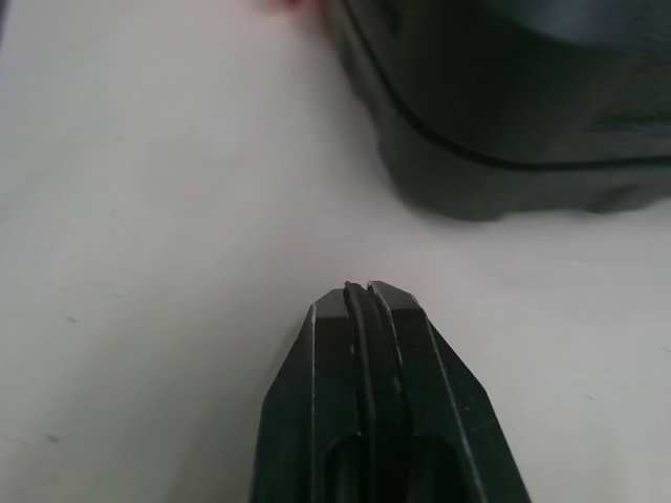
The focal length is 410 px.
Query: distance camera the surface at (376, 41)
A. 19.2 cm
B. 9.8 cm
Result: B.
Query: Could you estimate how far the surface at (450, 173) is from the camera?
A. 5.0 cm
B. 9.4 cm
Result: B.
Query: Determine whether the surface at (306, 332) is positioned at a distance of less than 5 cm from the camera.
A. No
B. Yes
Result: A.
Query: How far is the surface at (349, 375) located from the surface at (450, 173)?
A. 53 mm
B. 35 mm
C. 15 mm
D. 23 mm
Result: A.
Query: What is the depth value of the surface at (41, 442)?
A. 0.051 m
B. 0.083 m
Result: B.
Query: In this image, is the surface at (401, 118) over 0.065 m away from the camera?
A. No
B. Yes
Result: B.
